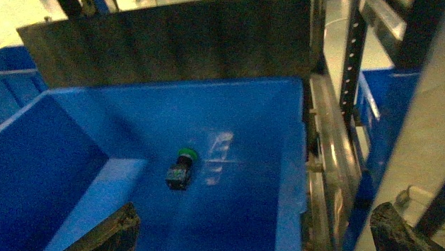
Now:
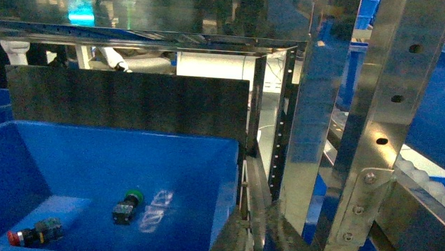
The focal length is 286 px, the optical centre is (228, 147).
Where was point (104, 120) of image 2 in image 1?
[135, 74]
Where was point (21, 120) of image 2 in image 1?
[54, 88]
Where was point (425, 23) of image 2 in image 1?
out of view
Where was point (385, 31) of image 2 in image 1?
out of view
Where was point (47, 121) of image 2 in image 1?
[78, 84]
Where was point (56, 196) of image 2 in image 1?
[112, 160]
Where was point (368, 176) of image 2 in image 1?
out of view
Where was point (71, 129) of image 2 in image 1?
[103, 91]
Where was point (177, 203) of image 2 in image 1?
[236, 157]
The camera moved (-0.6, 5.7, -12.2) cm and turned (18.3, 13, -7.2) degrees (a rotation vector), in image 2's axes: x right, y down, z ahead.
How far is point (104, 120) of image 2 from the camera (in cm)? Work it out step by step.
Same point in image 1: (135, 74)
Lens distortion: small
Without the rotation = (135, 74) rotated by (-18.3, -13, 7.2) degrees = (66, 148)
Disparity in x = 66 - 104 = -38 px
Pixels from centre = 66 - 228 = -162 px
Depth = (focal length × move right - pixels from centre × move ahead) / disparity = (286 × (-0.6) - (-162) × (-12.2)) / (-38) = (-171.6 - 1976.4) / (-38) = -2148 / (-38) = 56.5 cm
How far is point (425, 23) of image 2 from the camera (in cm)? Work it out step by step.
Same point in image 1: out of view, so can't triangulate
Depth by eye ≈ 25.4 cm
